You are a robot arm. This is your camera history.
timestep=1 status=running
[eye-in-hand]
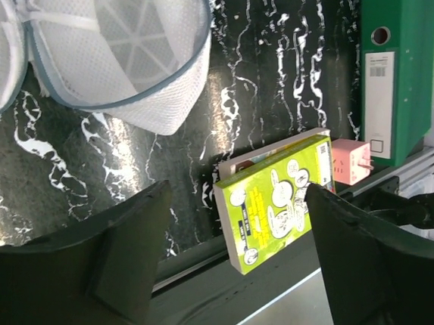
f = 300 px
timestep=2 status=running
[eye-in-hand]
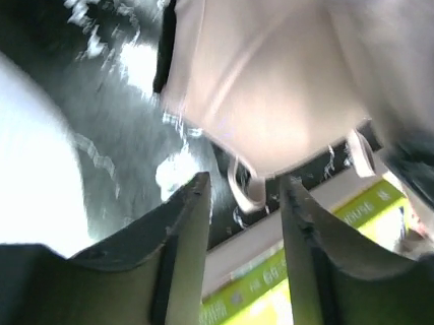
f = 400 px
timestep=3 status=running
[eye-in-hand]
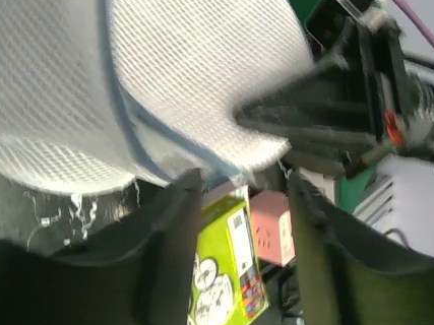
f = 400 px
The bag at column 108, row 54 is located 76 millimeters from the end effector's fingertips.
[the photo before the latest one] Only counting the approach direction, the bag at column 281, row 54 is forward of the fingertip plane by 88 millimeters.
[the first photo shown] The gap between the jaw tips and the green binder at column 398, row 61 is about 446 millimeters.
